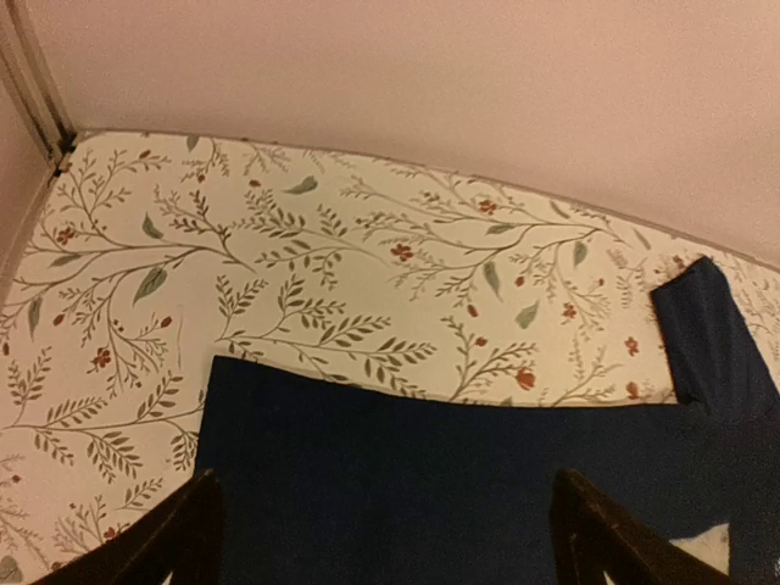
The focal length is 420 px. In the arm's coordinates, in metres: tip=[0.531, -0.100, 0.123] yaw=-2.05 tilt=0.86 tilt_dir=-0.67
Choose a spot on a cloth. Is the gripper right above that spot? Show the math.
Cloth: at (354, 484)
Where the gripper would land: (335, 470)
Error right in the picture ≈ 0.011 m
Error up in the picture ≈ -0.008 m
Picture right, in the arm's axes = (cos(yaw), sin(yaw)) = (cos(-2.05), sin(-2.05)) = (-0.461, -0.887)
Picture up, in the arm's axes = (-sin(yaw), cos(yaw)) = (0.887, -0.461)
Move = error right × picture right + error up × picture up = 0.011 × (-0.461, -0.887) + (-0.008) × (0.887, -0.461) = (-0.012, -0.006) m
Goal = tip + move = (0.531, -0.100) + (-0.012, -0.006) = (0.519, -0.106) m
Length of the move = √((-0.012)² + (-0.006)²) = 0.013 m
Lined up (within 0.02 m)? 0.013 < 0.02, so yes
